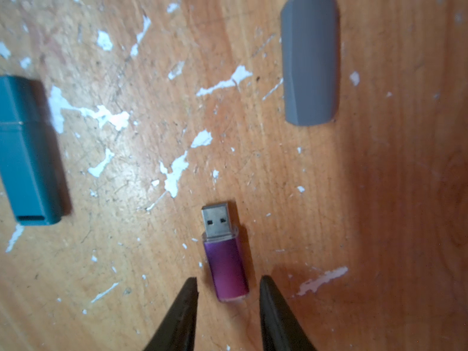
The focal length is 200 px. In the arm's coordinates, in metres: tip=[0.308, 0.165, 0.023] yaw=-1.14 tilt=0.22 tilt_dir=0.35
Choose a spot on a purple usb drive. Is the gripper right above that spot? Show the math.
Purple usb drive: pixel (225, 263)
Where the gripper would land: (231, 283)
Error right in the image ~ -0.003 m
Error up in the image ~ 0.010 m
Image right, in the arm's axes = (cos(yaw), sin(yaw)) = (cos(-1.14), sin(-1.14)) = (0.418, -0.909)
Image up, in the arm's axes = (-sin(yaw), cos(yaw)) = (0.909, 0.418)
Move = error right * image right + error up * image up = -0.003 * (0.418, -0.909) + 0.010 * (0.909, 0.418) = (0.008, 0.007) m
New position = tip + move = (0.308, 0.165) + (0.008, 0.007) = (0.316, 0.172) m
Length of the move = sqrt(0.008**2 + 0.007**2) = 0.011 m
Lined up (within 0.02 m)? 0.011 < 0.02, so yes
